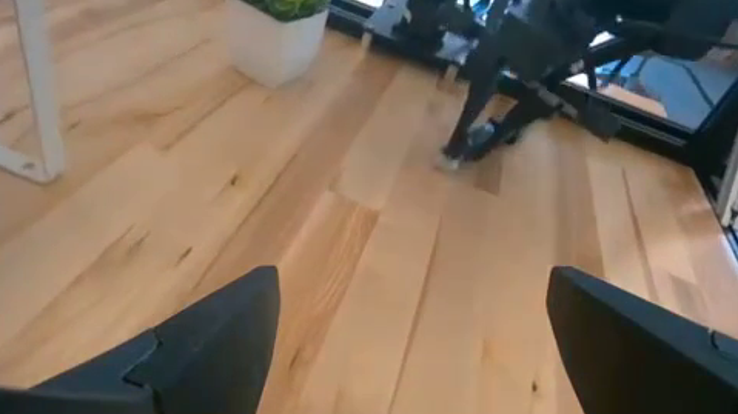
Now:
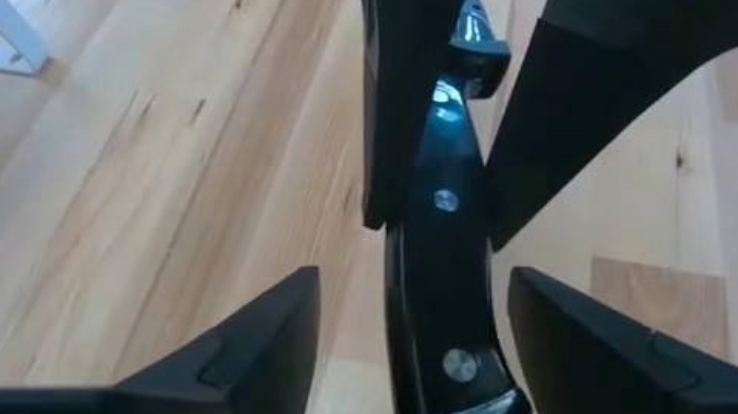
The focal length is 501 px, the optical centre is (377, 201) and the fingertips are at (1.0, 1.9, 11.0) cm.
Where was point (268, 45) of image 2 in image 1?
[251, 220]
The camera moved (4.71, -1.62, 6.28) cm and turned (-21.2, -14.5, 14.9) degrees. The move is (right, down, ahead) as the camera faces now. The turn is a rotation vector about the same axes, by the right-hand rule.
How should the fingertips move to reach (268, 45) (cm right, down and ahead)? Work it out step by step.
Match in image 1: (251, 220)
Lens distortion: small
Corrected for the turn = (251, 220) rotated by (21.2, 14.5, -14.9) degrees = (362, 48)
Shift in x = 362 - 268 = 94 px
Pixels from centre = 362 - 377 = -15 px
Depth = (focal length * move right - pixels from centre * move ahead) / shift = (501 * 4.71 - (-15) * 6.28) / 94 = (2359.71 - (-94.2)) / 94 = 2453.91 / 94 = 26.1 cm
Right of the camera = (x - centre x) * depth / focal length = (268 - 377) * 26.1 / 501 = -5.7 cm
Down from the camera = (y - centre y) * depth / focal length = (45 - 201) * 26.1 / 501 = -8.1 cm
From the fingertips = (right, down, depth) - fingertips = (-5.7, -8.1, 26.1) - (1.0, 1.9, 11.0) = (-6.7, -10.0, 15.1) cm
Between the fingers? no
